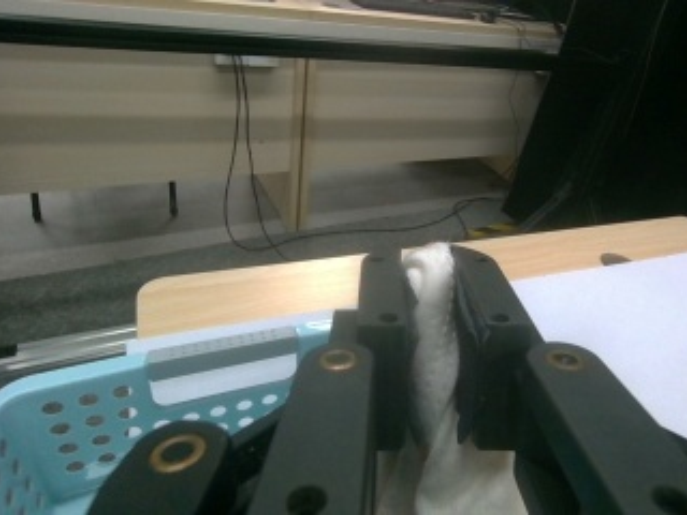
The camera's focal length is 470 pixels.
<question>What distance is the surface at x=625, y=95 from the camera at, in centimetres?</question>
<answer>130.8 cm.</answer>
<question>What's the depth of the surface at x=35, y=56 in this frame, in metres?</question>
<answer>1.095 m.</answer>
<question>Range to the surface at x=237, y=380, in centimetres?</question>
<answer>28.6 cm.</answer>
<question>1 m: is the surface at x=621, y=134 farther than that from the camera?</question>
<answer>Yes.</answer>
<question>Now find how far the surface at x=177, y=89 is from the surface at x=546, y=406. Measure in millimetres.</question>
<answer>1350 mm.</answer>
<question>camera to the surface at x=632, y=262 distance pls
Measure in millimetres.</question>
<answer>527 mm.</answer>
